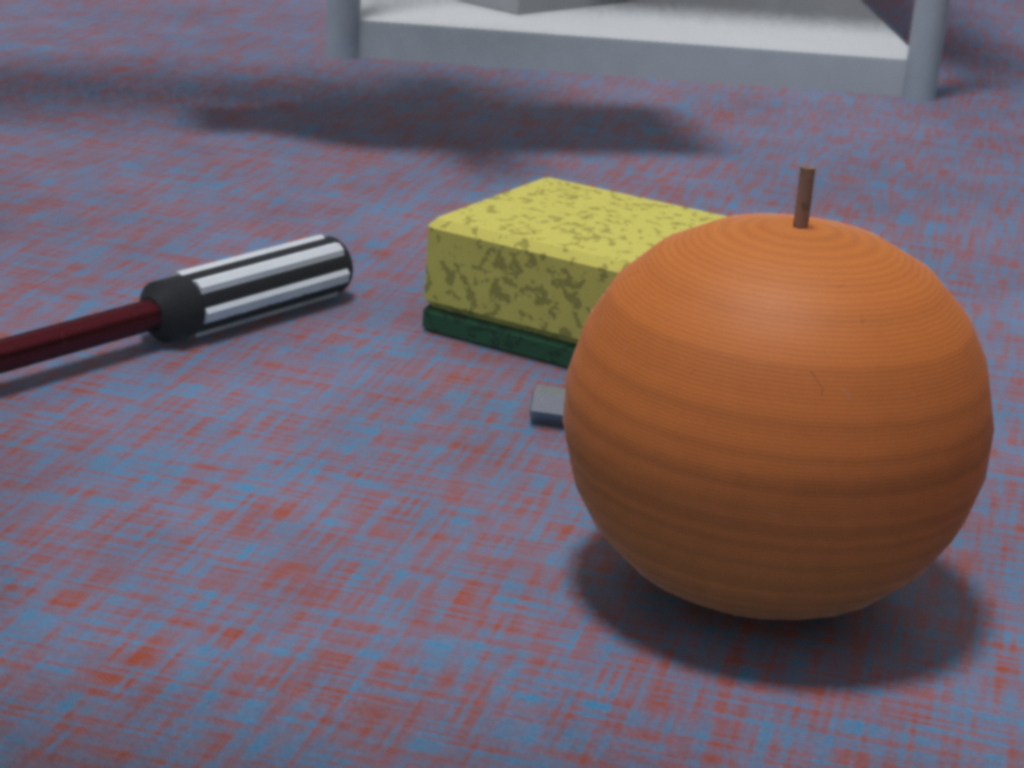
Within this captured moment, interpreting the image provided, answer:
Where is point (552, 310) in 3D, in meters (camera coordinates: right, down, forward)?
(0.009, -0.017, 0.450)

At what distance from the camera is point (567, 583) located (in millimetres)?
350

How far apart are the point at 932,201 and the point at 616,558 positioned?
0.978 ft

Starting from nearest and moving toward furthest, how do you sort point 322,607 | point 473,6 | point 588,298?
point 322,607 < point 588,298 < point 473,6

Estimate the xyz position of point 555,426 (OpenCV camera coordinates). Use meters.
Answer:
(0.009, 0.009, 0.419)

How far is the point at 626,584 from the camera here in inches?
13.83

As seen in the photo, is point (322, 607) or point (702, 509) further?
point (322, 607)

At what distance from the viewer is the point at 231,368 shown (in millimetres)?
438

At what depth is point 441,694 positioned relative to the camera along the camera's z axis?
0.31 m

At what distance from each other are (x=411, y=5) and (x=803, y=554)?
52.4cm

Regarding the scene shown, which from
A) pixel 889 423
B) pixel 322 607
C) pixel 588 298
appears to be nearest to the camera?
pixel 889 423

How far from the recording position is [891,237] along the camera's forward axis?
0.58m

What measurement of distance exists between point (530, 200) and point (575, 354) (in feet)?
0.49

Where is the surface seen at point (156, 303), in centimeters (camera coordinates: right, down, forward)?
(-7.9, -1.8, 44.2)

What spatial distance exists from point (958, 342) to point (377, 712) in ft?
0.36

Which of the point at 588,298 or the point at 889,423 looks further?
the point at 588,298

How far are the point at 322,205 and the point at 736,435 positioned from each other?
0.28 meters

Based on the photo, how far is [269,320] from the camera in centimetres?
47.0

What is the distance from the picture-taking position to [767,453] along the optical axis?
1.004 feet

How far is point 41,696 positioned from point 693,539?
4.06 inches

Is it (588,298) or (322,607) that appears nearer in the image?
(322,607)

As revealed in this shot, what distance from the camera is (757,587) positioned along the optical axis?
0.32m

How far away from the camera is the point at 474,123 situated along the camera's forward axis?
67.5 cm
